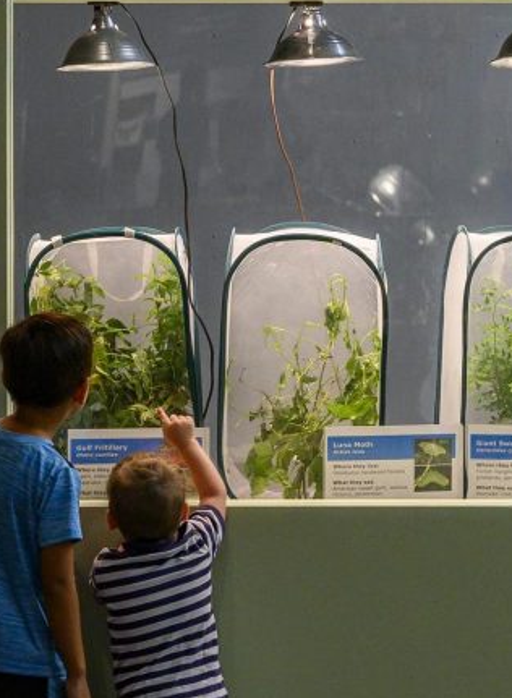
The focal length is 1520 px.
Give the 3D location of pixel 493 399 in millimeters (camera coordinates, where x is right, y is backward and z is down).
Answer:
(457, -2905, 96)

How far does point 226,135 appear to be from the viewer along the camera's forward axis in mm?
2915

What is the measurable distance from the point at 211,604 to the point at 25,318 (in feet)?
2.08

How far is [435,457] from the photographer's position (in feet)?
9.46

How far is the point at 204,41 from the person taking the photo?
9.64 ft

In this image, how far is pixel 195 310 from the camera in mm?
2939

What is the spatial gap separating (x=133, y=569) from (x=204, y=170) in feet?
2.53

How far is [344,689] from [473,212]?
938 millimetres

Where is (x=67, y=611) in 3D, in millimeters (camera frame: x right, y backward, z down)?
(-325, -2672, 452)

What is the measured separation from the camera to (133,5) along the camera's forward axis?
297cm

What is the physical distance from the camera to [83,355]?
2.70 meters

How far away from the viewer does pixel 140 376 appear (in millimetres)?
2928

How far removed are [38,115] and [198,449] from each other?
713 millimetres

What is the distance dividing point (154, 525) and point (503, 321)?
773 millimetres

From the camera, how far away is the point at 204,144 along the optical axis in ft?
9.61

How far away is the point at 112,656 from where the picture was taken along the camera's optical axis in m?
2.81

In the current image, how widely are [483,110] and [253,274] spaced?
0.55m

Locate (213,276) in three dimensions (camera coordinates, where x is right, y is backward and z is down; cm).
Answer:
(-8, -292, -14)
